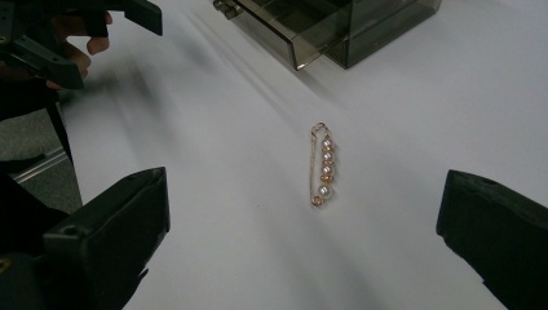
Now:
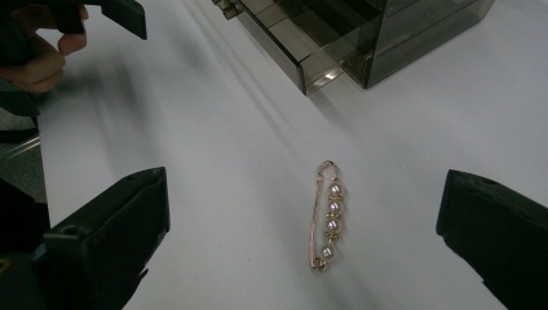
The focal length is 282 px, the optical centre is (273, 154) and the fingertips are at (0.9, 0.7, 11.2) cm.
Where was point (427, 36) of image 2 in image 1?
[392, 24]
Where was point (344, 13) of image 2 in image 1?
[322, 11]
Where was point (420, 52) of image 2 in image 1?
[389, 38]
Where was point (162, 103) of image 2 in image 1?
[173, 94]
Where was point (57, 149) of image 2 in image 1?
[85, 141]
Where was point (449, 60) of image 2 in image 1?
[413, 43]
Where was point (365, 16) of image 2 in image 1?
[337, 5]
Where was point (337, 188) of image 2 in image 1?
[329, 142]
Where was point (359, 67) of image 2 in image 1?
[339, 49]
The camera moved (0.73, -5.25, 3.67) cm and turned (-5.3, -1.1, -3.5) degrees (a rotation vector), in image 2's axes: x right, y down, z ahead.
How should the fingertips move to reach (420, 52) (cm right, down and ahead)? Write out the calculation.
In image 1: (389, 38)
Lens distortion: small
With the camera's turn undone = (389, 38) rotated by (5.3, 1.1, 3.5) degrees = (409, 13)
Shift in y = 13 - 52 = -39 px
Pixels from centre = 13 - 154 = -141 px
Depth = (focal length * move down - pixels from centre * move ahead) / shift = (282 * (-5.25) - (-141) * 3.67) / (-39) = (-1480.5 - (-517.47)) / (-39) = -963.03 / (-39) = 24.7 cm
Right of the camera ~ 13.0 cm
Down from the camera ~ -9.1 cm
Offset = (right, down, depth) - fingertips = (13.0, -9.1, 24.7) - (0.9, 0.7, 11.2) = (12.1, -9.8, 13.5) cm
Between the fingers? no
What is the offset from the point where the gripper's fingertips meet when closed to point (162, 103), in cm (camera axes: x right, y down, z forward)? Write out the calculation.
In image 1: (173, 94)
Lens distortion: small
With the camera's turn undone = (173, 94) rotated by (5.3, 1.1, 3.5) degrees = (181, 61)
Shift in y = 61 - 103 = -42 px
Pixels from centre = 61 - 154 = -93 px
Depth = (focal length * move down - pixels from centre * move ahead) / shift = (282 * (-5.25) - (-93) * 3.67) / (-42) = (-1480.5 - (-341.31)) / (-42) = -1139.19 / (-42) = 27.1 cm
Right of the camera = (x - centre x) * depth / focal length = (162 - 273) * 27.1 / 282 = -10.7 cm
Down from the camera = (y - centre y) * depth / focal length = (103 - 154) * 27.1 / 282 = -4.9 cm
Offset = (right, down, depth) - fingertips = (-10.7, -4.9, 27.1) - (0.9, 0.7, 11.2) = (-11.6, -5.6, 15.9) cm
Between the fingers? no
